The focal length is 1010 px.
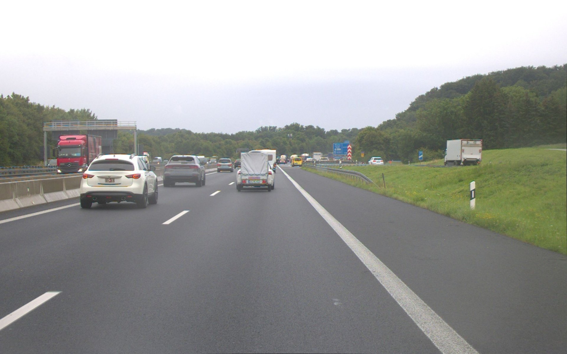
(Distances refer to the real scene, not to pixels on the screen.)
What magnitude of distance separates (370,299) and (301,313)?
1238mm

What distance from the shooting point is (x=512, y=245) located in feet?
58.6

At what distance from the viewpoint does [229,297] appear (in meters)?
11.2

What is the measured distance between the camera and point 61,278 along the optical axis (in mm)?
12772

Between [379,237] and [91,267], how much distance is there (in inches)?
279

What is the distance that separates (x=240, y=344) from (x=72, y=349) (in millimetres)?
1353

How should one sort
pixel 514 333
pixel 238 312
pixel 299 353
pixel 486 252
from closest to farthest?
pixel 299 353 < pixel 514 333 < pixel 238 312 < pixel 486 252

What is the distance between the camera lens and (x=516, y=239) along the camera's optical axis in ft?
63.7

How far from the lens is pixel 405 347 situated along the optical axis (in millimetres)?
8317

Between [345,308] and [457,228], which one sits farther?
[457,228]

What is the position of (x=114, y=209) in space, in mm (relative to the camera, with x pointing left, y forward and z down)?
(4825, 29169, 1038)

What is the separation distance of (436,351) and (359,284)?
4.10 m

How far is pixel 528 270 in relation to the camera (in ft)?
45.8

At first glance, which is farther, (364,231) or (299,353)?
(364,231)

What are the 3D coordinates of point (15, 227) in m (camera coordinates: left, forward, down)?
(5.71, 21.74, 1.16)

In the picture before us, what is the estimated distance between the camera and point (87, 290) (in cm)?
1167

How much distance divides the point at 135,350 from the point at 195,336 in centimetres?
70

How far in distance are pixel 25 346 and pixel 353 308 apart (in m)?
3.65

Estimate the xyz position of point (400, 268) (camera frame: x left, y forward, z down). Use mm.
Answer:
(-1666, 14165, 1328)

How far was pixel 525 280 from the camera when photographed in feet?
42.0

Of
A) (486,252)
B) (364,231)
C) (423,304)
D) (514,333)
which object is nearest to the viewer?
(514,333)

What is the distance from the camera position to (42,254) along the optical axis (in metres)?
15.9

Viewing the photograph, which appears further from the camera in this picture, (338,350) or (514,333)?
(514,333)
